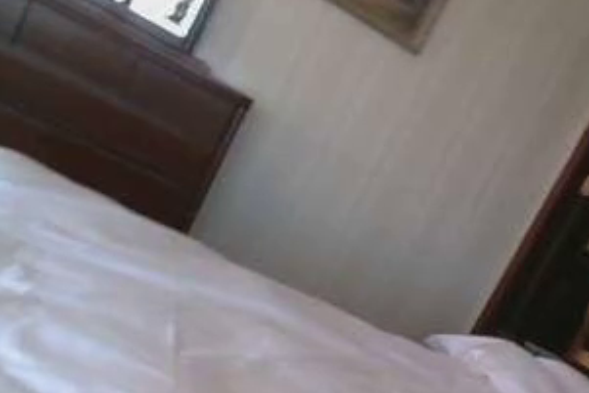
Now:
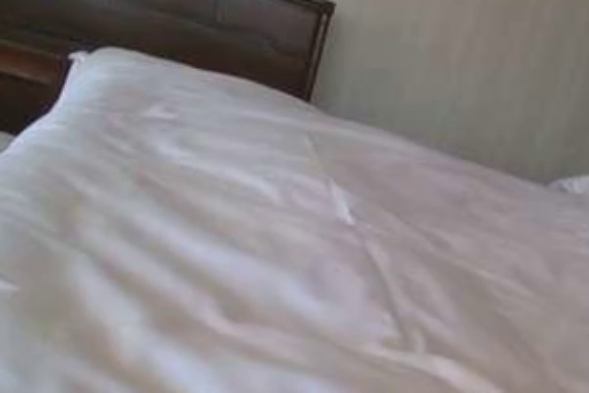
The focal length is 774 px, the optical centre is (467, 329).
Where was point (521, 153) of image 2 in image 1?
[415, 267]
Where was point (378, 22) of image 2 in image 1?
[295, 119]
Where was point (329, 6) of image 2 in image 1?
[246, 102]
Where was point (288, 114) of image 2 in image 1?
[154, 263]
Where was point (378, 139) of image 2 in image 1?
[253, 303]
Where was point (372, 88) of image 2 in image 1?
[278, 181]
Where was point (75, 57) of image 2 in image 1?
out of view
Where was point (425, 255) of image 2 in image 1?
out of view
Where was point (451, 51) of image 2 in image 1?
[362, 160]
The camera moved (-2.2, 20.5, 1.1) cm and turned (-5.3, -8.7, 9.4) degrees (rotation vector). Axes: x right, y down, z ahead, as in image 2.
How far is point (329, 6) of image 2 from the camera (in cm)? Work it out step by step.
Same point in image 1: (246, 102)
Lens distortion: small
With the camera's turn undone = (246, 102) rotated by (5.3, 8.7, -9.4) degrees = (324, 62)
Parallax in y = 62 - 6 = 56 px
Pixels from centre = 62 - 329 = -267 px
Depth = (focal length * move down - pixels from centre * move ahead) / parallax = (774 * 20.5 - (-267) * 1.1) / 56 = (15867 - (-293.7)) / 56 = 16160.7 / 56 = 288.6 cm
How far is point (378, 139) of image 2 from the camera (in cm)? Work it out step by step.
Same point in image 1: (253, 303)
Lens distortion: small
With the camera's turn undone = (253, 303) rotated by (5.3, 8.7, -9.4) degrees = (367, 258)
Parallax in y = 258 - 139 = 119 px
Pixels from centre = 258 - 329 = -71 px
Depth = (focal length * move down - pixels from centre * move ahead) / parallax = (774 * 20.5 - (-71) * 1.1) / 119 = (15867 - (-78.1)) / 119 = 15945.1 / 119 = 134.0 cm
